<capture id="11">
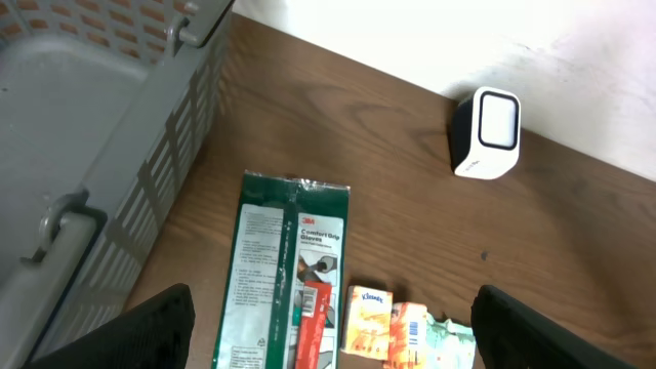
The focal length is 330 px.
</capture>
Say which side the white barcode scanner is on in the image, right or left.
right

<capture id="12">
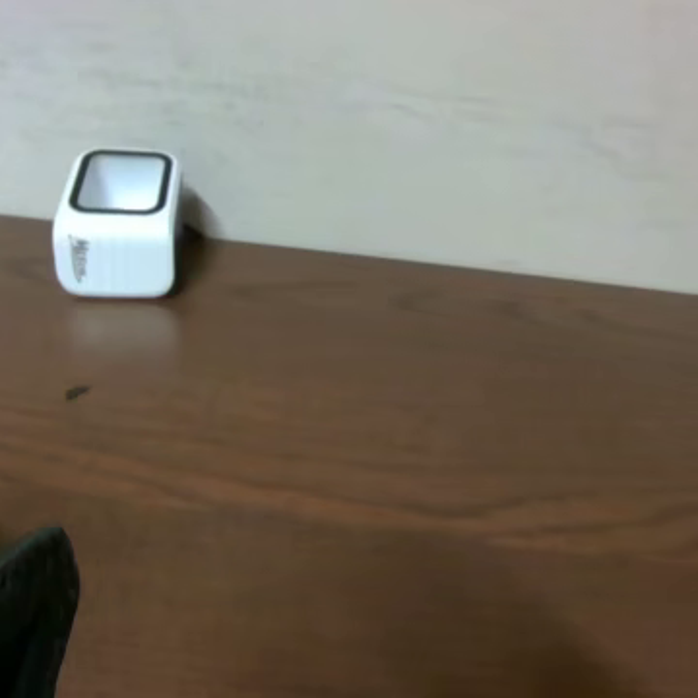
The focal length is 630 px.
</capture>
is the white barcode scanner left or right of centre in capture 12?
left

